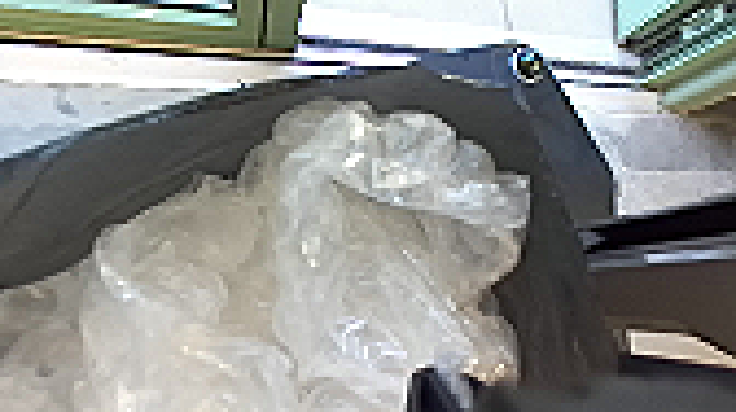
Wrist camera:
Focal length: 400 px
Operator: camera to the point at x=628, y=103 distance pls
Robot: roughly 1098 mm
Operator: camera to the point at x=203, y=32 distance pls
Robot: roughly 716 mm
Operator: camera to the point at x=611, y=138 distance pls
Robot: roughly 1053 mm
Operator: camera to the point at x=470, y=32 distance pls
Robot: roughly 969 mm
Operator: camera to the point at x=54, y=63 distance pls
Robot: roughly 653 mm
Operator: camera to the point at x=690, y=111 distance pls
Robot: roughly 1183 mm
